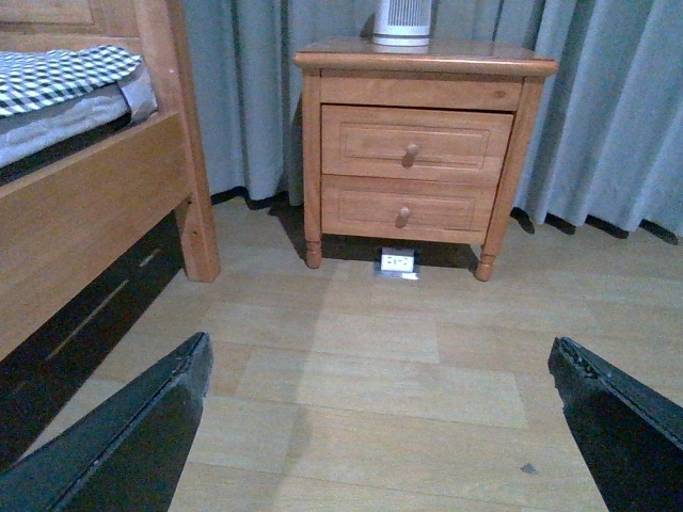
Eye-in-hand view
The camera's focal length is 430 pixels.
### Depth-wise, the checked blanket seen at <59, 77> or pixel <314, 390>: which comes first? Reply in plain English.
Between the checked blanket seen at <59, 77> and pixel <314, 390>, the lens is nearest to the checked blanket seen at <59, 77>.

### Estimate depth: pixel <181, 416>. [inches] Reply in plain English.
From the viewpoint of this photo, pixel <181, 416> is 3.4 inches away.

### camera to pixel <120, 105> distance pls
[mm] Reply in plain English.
Looking through the camera, pixel <120, 105> is about 649 millimetres away.

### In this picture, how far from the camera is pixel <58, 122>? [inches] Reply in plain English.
Pixel <58, 122> has a depth from the camera of 21.3 inches.

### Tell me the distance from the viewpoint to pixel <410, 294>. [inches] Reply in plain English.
From where the picture was taken, pixel <410, 294> is about 38.8 inches away.

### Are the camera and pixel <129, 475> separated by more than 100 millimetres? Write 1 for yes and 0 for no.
0

